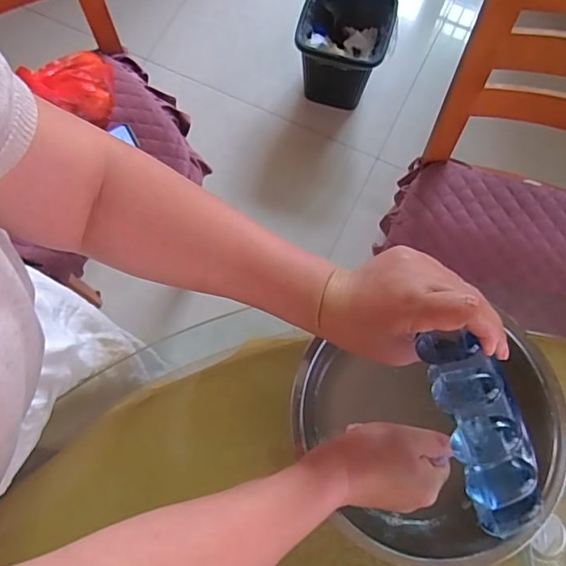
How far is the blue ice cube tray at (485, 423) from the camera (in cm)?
31.2
